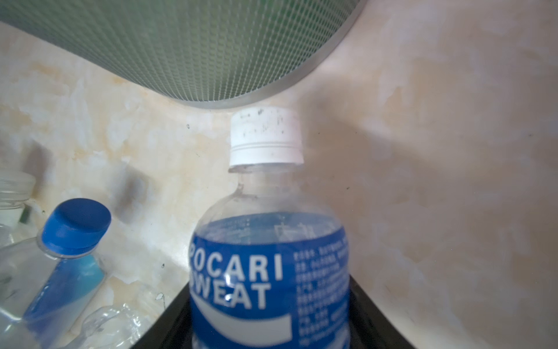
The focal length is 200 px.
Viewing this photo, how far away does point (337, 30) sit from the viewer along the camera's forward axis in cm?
11.3

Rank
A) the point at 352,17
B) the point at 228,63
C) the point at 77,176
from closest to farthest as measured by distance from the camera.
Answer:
the point at 228,63 → the point at 352,17 → the point at 77,176

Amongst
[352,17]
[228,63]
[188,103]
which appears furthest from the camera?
[188,103]

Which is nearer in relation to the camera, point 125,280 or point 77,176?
point 125,280

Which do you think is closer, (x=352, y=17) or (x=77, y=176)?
(x=352, y=17)

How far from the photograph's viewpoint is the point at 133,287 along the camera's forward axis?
152mm

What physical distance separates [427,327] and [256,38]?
0.161 meters

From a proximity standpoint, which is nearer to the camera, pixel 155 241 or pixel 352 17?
pixel 352 17

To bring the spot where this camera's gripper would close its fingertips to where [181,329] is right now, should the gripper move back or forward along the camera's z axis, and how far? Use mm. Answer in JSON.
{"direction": "back", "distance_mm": 35}

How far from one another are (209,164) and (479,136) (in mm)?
161

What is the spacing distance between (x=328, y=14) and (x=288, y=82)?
4.0 centimetres

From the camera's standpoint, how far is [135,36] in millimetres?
73

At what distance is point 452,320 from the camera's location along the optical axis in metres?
0.101

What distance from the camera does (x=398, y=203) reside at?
11.1 centimetres

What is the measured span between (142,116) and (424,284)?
220 mm

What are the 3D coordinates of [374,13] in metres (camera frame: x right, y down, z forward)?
(0.065, -0.089, 0.122)

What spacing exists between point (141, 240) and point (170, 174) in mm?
54

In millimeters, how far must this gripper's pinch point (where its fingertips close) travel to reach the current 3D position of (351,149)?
82

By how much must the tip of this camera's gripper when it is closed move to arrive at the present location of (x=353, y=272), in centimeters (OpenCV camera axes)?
(4.9, 0.8, 2.0)

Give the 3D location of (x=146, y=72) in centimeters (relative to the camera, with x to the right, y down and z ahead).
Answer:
(-6.2, -4.4, 9.8)

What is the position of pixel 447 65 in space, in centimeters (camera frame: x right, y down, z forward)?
(10.0, -5.3, 11.0)

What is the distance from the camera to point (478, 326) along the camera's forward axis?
0.099 metres

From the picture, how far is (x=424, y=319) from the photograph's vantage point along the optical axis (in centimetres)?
10.4

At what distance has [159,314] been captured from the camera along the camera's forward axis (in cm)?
14.4

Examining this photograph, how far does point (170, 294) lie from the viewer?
0.143 metres

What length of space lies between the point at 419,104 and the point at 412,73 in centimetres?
1.8

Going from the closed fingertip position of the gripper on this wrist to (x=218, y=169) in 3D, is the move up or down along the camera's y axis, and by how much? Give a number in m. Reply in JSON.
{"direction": "up", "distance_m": 0.048}
